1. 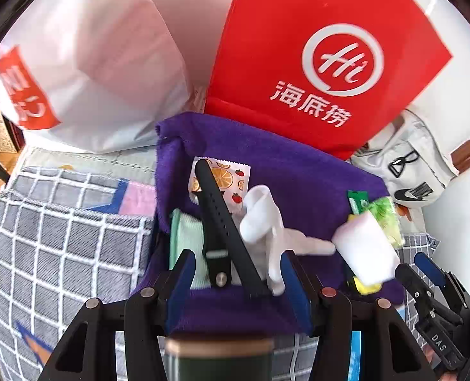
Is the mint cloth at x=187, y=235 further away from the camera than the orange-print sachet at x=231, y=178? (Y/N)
N.
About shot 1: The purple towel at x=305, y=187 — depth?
9.8 in.
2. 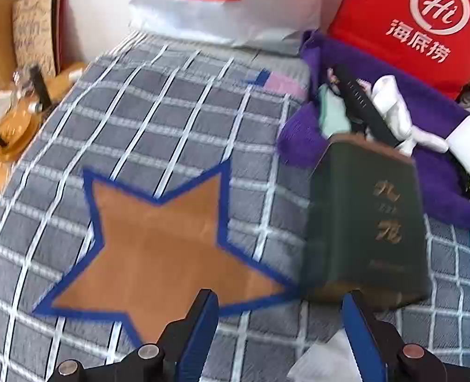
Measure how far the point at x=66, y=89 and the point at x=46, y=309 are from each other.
20.5 in.
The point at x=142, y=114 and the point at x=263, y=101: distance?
4.9 in.
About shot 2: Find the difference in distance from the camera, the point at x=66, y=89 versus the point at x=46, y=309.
14.0 in.
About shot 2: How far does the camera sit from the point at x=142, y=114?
10.4 in.
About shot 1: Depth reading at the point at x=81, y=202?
6.3 in.
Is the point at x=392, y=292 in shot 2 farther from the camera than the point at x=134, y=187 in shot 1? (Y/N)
N.
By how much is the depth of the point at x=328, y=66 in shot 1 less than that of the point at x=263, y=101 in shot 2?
6.0 in.
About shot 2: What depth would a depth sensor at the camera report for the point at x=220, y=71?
12.3 in.
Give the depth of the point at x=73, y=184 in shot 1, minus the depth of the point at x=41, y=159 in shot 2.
-2.2 in.
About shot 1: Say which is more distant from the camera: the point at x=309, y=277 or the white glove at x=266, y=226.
The white glove at x=266, y=226.
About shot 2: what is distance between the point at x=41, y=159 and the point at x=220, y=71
8.3 in.
